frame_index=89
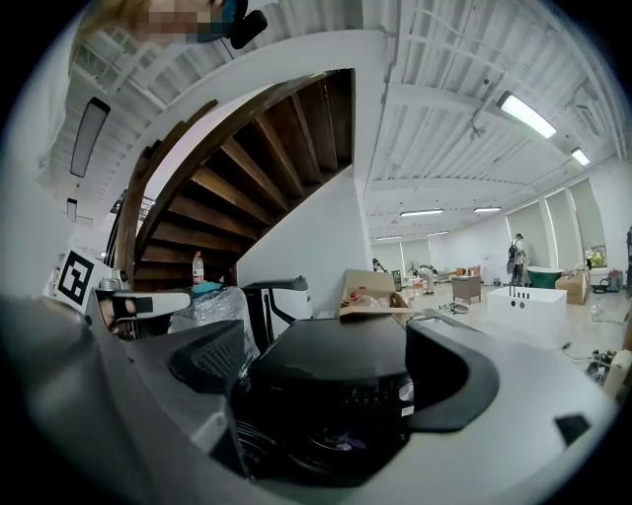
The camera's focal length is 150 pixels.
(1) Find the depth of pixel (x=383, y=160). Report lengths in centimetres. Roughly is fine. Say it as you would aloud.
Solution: One hundred eighty-six centimetres.
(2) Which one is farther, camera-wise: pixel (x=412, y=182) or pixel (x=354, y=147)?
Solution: Pixel (x=412, y=182).
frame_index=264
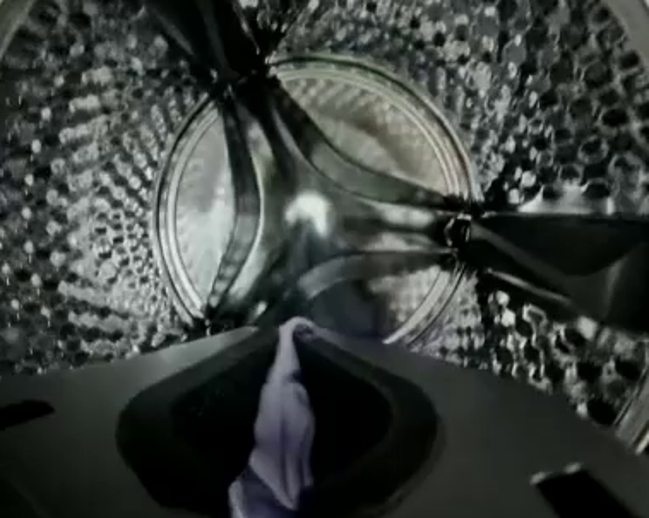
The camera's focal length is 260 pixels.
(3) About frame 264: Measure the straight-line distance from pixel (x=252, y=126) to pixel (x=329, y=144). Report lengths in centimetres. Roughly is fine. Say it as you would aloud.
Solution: Twelve centimetres.
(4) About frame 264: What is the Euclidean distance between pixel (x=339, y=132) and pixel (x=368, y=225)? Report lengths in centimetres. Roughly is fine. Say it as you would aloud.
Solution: Fourteen centimetres.
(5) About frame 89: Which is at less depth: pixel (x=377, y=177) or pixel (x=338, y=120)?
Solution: Pixel (x=338, y=120).
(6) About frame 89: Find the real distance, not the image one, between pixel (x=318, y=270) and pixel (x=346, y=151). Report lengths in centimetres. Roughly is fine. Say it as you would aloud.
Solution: One hundred fifty-one centimetres.
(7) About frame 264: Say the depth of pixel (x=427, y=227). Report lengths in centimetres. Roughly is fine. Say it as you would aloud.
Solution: Thirty-seven centimetres.
